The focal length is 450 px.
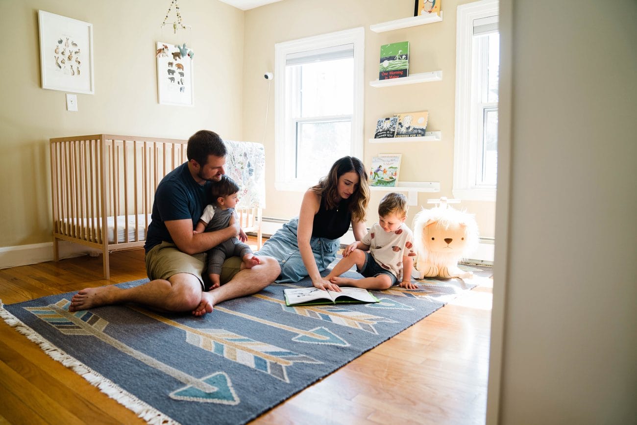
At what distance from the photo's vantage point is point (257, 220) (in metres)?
3.47

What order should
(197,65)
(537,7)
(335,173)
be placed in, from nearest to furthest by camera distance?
(537,7), (335,173), (197,65)

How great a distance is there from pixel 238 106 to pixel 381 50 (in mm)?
1590

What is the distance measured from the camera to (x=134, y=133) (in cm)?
347

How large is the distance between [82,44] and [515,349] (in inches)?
131

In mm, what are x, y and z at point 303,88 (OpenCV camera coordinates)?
(-138, -1140, 4109)

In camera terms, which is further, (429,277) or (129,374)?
(429,277)

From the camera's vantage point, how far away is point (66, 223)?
2.82m

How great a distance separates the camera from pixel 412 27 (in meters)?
3.28

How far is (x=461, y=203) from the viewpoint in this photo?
10.3 ft

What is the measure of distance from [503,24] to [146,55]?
10.9ft

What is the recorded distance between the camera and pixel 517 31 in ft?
2.48

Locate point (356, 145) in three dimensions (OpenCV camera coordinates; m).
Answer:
(0.31, -0.55, 3.63)

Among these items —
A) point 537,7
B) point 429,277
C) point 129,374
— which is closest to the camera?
point 537,7

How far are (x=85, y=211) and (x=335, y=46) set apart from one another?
233 centimetres

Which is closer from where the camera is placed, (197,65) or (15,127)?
(15,127)

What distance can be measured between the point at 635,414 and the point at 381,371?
0.72m

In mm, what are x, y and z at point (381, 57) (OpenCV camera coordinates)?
(479, -1181, 3385)

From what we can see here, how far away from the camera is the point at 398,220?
7.25 ft

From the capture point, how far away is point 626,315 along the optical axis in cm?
71

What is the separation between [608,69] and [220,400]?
1079 millimetres

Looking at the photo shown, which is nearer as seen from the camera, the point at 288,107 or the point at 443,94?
the point at 443,94

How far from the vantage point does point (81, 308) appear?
1.85 m
